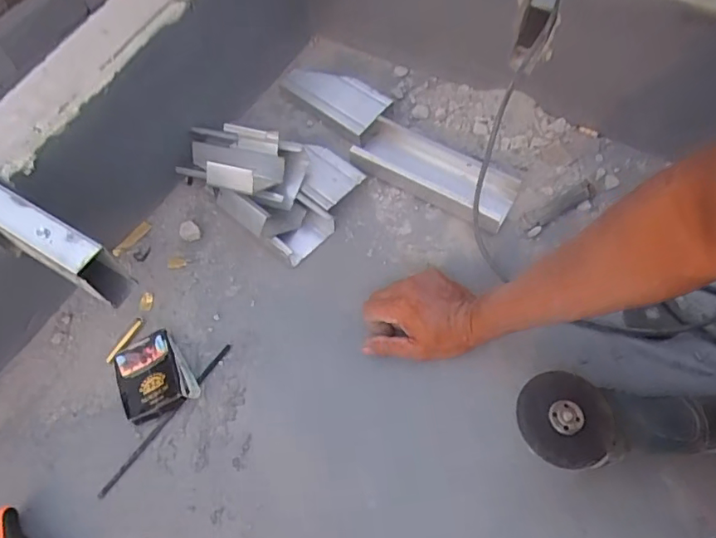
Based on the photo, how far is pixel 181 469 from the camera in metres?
0.555

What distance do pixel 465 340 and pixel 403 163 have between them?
27.7cm

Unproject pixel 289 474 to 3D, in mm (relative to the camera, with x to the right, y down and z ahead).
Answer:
(-70, 212, 546)

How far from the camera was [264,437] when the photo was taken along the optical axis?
22.30 inches

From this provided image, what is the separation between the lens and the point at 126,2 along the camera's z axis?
75.3 cm

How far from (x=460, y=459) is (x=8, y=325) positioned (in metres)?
0.534

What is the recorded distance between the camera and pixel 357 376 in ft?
1.982

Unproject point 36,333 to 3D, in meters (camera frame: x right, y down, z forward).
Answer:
(-0.386, 0.077, 0.639)

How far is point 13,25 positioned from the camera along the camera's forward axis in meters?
1.227

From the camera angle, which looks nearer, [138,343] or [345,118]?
[138,343]

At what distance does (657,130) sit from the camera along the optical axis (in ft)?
2.352

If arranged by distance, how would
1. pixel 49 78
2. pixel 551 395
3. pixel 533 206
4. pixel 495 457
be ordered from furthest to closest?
1. pixel 533 206
2. pixel 49 78
3. pixel 495 457
4. pixel 551 395

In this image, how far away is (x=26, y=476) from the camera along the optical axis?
21.82 inches

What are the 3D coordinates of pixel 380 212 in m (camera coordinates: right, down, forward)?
(0.030, -0.076, 0.705)

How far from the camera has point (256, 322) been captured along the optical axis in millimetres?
625

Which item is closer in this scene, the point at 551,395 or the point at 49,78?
the point at 551,395

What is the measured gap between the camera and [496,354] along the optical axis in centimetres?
59.7

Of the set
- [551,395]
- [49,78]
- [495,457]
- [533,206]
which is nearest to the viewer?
[551,395]

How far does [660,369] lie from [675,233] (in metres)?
0.274

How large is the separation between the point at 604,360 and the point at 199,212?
540 millimetres

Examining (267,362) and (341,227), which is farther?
(341,227)

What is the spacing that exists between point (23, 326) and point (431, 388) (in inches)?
19.07

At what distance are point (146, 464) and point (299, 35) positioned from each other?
693 millimetres
